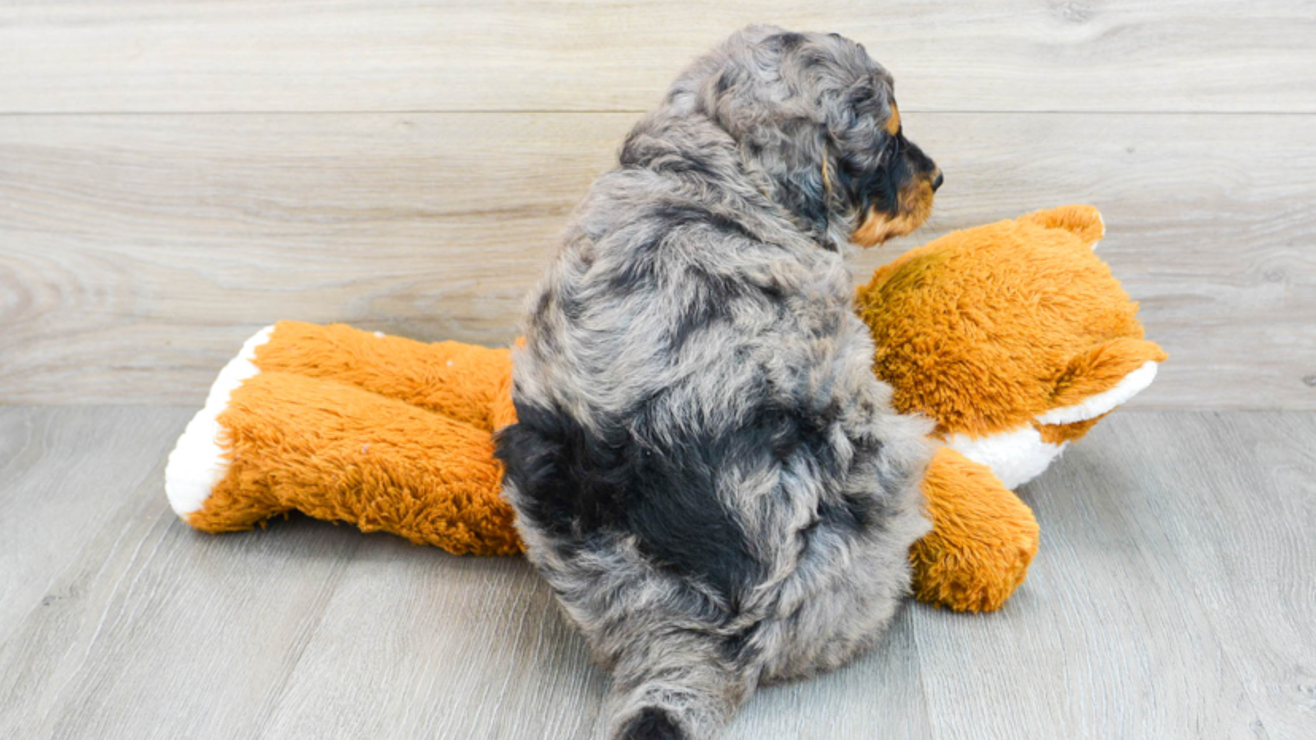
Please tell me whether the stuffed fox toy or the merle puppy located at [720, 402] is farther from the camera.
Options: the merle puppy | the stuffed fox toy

the stuffed fox toy

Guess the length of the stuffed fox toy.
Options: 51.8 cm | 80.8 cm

51.8 cm

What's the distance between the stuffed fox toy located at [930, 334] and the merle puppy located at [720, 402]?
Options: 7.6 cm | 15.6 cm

15.6 cm

